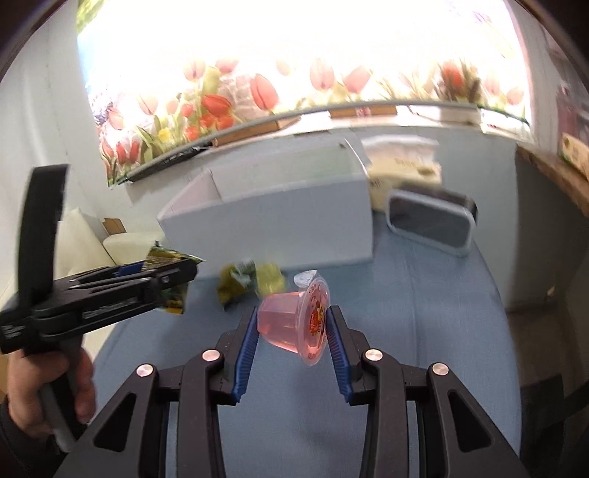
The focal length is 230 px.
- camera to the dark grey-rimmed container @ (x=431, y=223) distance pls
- 26.3 cm
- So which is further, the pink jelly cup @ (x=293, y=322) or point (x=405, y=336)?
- Point (x=405, y=336)
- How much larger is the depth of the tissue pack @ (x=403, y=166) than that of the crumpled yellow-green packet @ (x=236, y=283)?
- 4.2 cm
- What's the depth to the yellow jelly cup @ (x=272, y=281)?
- 28.0 cm
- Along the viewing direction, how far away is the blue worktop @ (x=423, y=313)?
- 20.8 cm
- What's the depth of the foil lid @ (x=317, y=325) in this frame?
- 11.2 cm
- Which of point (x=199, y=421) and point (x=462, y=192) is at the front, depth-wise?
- Point (x=199, y=421)
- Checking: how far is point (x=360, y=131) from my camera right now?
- 45.4 cm
